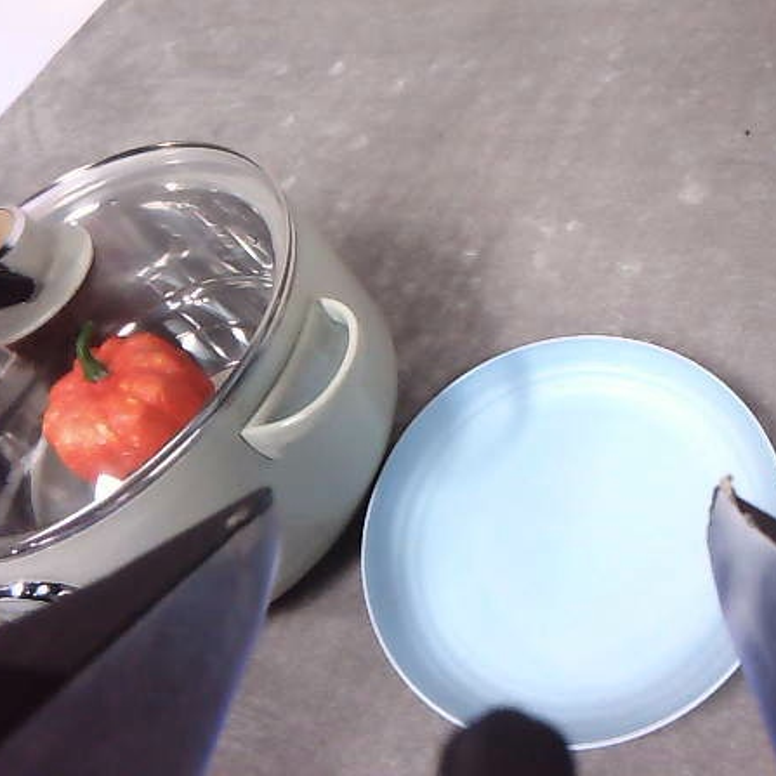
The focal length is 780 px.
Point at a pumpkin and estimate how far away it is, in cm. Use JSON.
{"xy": [125, 401], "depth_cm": 37.8}
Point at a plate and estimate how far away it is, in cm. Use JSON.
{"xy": [568, 466], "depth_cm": 39.8}
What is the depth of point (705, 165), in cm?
48.7
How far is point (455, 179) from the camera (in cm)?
55.5
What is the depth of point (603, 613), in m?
0.352
